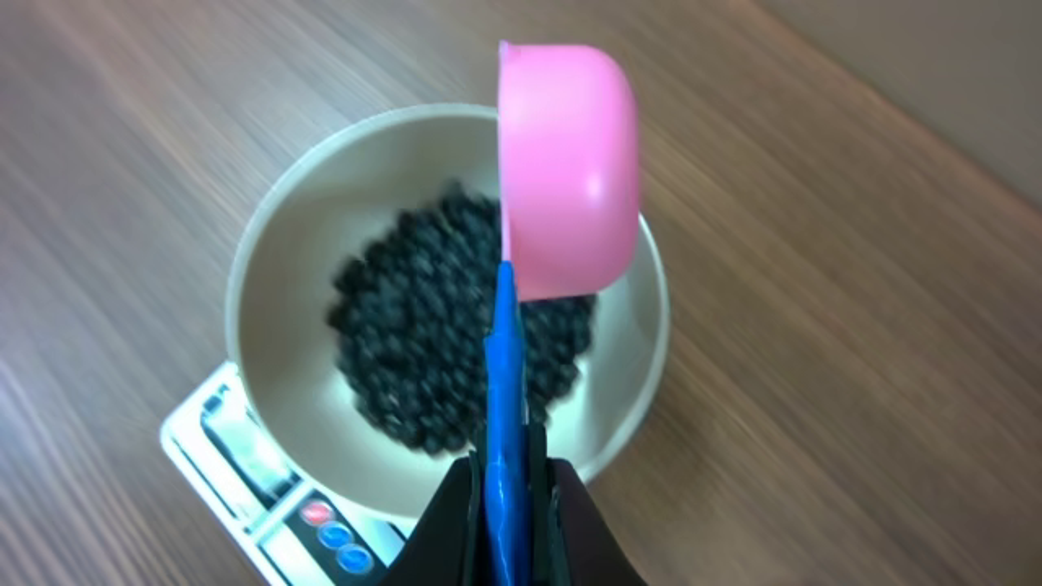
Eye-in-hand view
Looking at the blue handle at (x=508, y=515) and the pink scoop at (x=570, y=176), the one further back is the pink scoop.
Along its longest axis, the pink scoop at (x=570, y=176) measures 6.8 centimeters.
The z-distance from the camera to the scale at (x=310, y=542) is 25.4 centimeters.
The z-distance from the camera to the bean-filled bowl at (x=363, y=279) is 26.0 centimeters.
